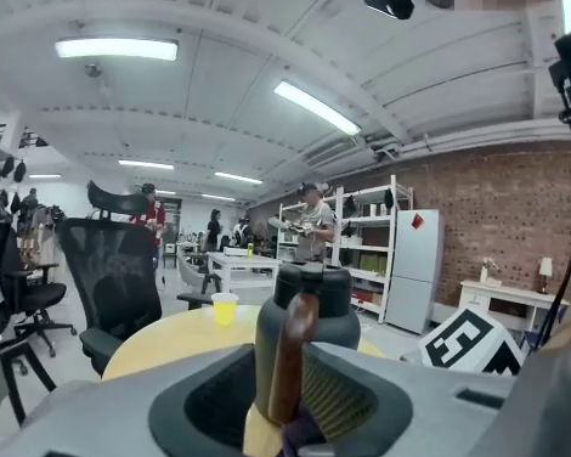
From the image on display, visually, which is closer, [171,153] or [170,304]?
[170,304]

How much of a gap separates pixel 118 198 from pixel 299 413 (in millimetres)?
1078

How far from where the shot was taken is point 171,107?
235.3 centimetres

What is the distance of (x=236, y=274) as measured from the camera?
192.6 centimetres

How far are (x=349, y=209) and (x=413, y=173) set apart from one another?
122.3 centimetres

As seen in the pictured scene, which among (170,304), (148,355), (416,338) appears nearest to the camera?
(148,355)

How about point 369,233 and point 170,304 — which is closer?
point 170,304

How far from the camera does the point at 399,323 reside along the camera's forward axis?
1.955 m

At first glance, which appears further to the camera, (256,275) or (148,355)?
(256,275)

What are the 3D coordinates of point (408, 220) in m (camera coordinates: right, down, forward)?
(1.537, -0.134, 2.080)

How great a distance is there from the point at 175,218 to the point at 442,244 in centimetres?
625.1

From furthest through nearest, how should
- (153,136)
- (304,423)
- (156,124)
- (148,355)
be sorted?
(153,136) > (156,124) > (148,355) > (304,423)

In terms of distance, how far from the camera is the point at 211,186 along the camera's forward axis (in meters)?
5.241

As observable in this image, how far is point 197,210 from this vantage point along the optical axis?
5168mm

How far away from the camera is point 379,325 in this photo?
6.814ft

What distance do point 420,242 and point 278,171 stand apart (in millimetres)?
3847

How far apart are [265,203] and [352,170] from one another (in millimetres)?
2789

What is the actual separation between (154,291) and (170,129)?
3.033 m

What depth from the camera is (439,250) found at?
6.200 feet

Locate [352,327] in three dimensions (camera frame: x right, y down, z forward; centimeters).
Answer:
(7.7, 10.9, 18.0)

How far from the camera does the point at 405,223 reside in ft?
6.927

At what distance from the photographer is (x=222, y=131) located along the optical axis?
3.070 metres

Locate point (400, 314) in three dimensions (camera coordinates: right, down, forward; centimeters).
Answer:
(148.9, 105.2, 197.5)
